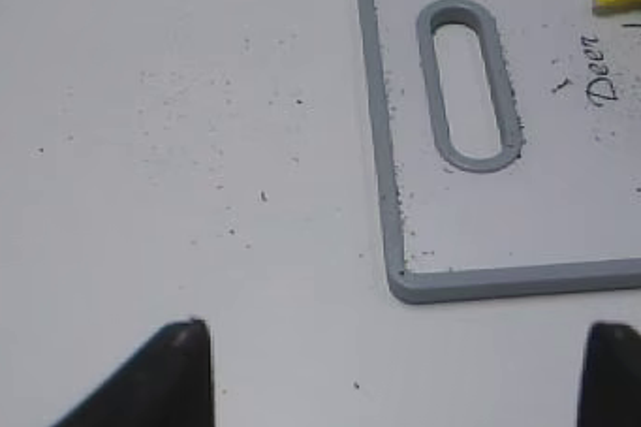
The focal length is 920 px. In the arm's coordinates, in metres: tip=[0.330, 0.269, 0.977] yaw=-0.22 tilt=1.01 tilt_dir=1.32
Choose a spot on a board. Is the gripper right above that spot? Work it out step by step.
Board: pixel (562, 217)
Spot straight below the gripper: below the image
Offset right in the image ≈ 0.085 m
Offset up in the image ≈ 0.168 m
Image right, in the arm's axes = (cos(yaw), sin(yaw)) = (cos(-0.22), sin(-0.22)) = (0.976, -0.218)
Image up, in the arm's axes = (-sin(yaw), cos(yaw)) = (0.218, 0.976)
Move = offset right × image right + offset up × image up = 0.085 × (0.976, -0.218) + 0.168 × (0.218, 0.976) = (0.120, 0.145) m
Goal = tip + move = (0.330, 0.269) + (0.120, 0.145) = (0.450, 0.414) m
Length of the move = √(0.120² + 0.145²) = 0.188 m
Lined up (within 0.02 m)? 0.188 ≥ 0.02, so no
